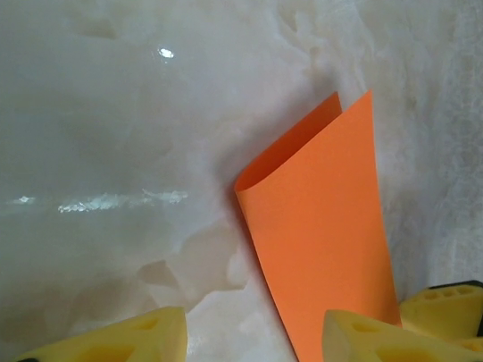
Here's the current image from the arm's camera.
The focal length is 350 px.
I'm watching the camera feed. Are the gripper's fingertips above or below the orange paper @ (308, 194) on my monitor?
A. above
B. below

B.

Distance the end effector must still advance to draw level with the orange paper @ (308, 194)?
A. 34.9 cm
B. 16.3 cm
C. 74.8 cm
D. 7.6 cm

D.

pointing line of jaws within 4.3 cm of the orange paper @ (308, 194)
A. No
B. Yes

B.

